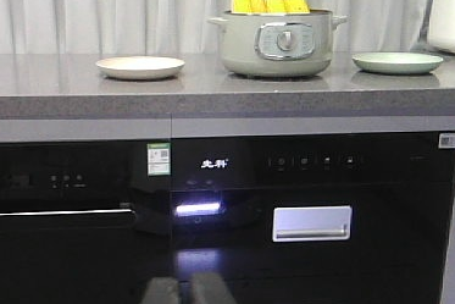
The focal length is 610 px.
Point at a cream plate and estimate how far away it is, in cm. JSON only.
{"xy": [364, 61], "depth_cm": 134.2}
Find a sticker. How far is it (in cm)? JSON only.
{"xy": [159, 153], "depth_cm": 116.5}
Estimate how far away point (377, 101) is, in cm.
116.0
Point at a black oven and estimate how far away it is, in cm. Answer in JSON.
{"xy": [17, 252], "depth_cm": 119.2}
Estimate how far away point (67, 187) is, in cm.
117.0
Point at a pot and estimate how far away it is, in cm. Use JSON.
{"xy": [261, 44], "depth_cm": 121.7}
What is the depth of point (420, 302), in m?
1.321
